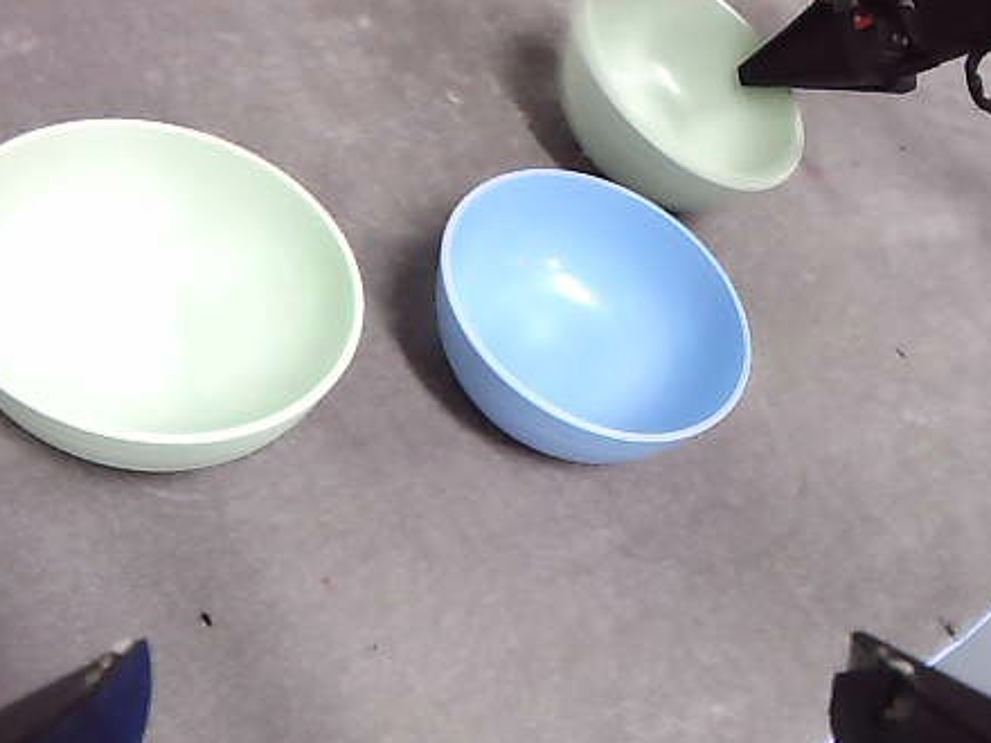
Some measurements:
Give the lateral move that would center the gripper on the blue ribbed bowl near (x=595, y=311). (in centimetres) A rough figure will do.
right 5 centimeters

How far off are the gripper fingertips from the pale green bowl near (x=143, y=282)? (in centimetres) A rough figure will do.
31 centimeters

Robot self-check: advance 90 centimeters in gripper direction; still short of the blue ribbed bowl near (x=595, y=311)? Answer yes or no.
no

